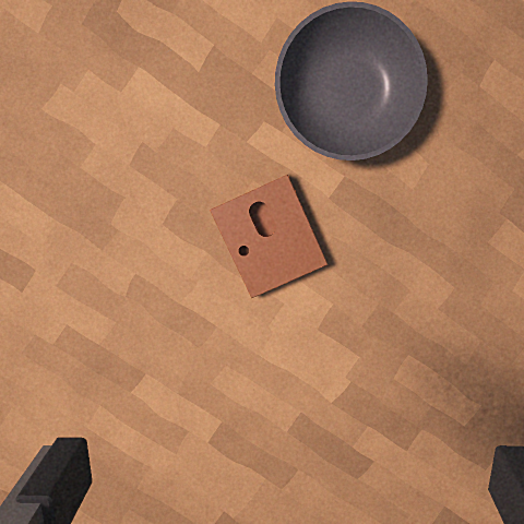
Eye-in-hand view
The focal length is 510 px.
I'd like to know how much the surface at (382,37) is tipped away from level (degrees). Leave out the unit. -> 52
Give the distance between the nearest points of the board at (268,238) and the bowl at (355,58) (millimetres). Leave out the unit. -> 24
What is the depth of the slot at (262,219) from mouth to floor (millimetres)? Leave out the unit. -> 10
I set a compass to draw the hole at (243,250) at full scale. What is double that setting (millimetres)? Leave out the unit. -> 7
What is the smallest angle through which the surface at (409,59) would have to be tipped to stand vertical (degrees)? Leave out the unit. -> 28
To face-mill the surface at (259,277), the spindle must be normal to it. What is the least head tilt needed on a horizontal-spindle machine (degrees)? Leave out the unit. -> 90
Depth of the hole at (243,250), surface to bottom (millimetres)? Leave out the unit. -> 9
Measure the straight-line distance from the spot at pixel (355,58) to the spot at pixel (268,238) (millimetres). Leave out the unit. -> 124
